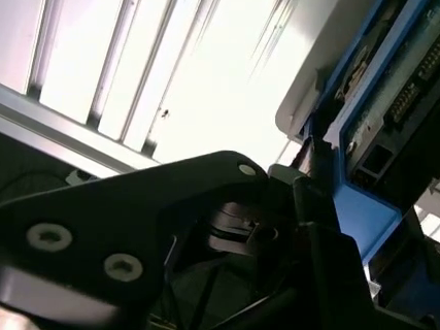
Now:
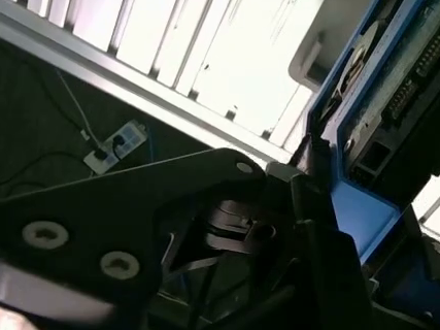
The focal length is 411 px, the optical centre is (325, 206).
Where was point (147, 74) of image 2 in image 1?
[85, 124]
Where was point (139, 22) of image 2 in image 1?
[67, 55]
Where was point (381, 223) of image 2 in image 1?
moved
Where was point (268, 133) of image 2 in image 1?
hidden
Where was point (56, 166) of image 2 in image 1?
[37, 185]
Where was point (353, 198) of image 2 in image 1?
moved
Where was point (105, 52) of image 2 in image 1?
[25, 94]
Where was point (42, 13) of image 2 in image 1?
out of view
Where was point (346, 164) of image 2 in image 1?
moved
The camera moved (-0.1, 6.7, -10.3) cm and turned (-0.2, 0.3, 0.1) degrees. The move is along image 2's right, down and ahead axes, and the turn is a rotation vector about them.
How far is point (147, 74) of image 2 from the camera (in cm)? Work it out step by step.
Same point in image 1: (85, 124)
Lens distortion: small
With the camera's turn undone = (85, 124) rotated by (0.2, -0.3, -0.1) degrees = (82, 123)
Disparity in x = 82 - 147 = -65 px
Pixels from centre = 82 - 325 = -243 px
Depth = (focal length * move right - pixels from centre * move ahead) / disparity = (411 * (-0.1) - (-243) * (-10.3)) / (-65) = (-41.1 - 2502.9) / (-65) = -2544 / (-65) = 39.1 cm
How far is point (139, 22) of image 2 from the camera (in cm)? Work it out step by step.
Same point in image 1: (67, 55)
Lens distortion: small
With the camera's turn undone = (67, 55) rotated by (0.2, -0.3, -0.1) degrees = (63, 53)
Disparity in x = 63 - 139 = -76 px
Pixels from centre = 63 - 325 = -262 px
Depth = (focal length * move right - pixels from centre * move ahead) / disparity = (411 * (-0.1) - (-262) * (-10.3)) / (-76) = (-41.1 - 2698.6) / (-76) = -2739.7 / (-76) = 36.0 cm
